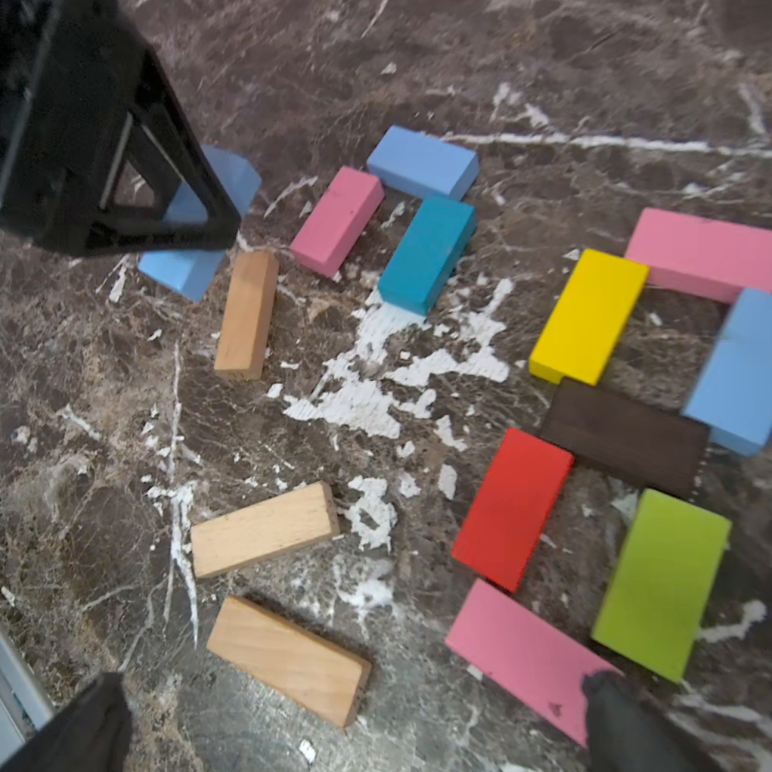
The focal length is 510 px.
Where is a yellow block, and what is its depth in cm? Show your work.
Pixel: (598, 299)
Endpoints: (557, 382), (617, 257)
Span in the image = √((617 − 557)² + (382 − 257)²) = 139 px
Actual span ≈ 6.4 cm
Distance from the camera = focal length × actual span / span in the image = 510 × 6.4 / 139 = 23.5 cm
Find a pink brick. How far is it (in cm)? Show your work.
Pixel: (709, 258)
Endpoints: (700, 295), (715, 221)
Span in the image = √((715 − 700)² + (295 − 221)²) = 76 px
Actual span ≈ 3.2 cm
Distance from the camera = focal length × actual span / span in the image = 510 × 3.2 / 76 = 21.5 cm
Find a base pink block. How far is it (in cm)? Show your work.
Pixel: (326, 239)
Endpoints: (308, 266), (368, 174)
Span in the image = √((368 − 308)² + (266 − 174)²) = 110 px
Actual span ≈ 6.5 cm
Distance from the camera = focal length × actual span / span in the image = 510 × 6.5 / 110 = 30.1 cm
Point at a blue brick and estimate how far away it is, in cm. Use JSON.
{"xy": [745, 384], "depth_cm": 20.5}
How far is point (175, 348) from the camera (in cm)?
32.7
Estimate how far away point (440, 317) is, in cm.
27.6
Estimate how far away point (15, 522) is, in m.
0.323
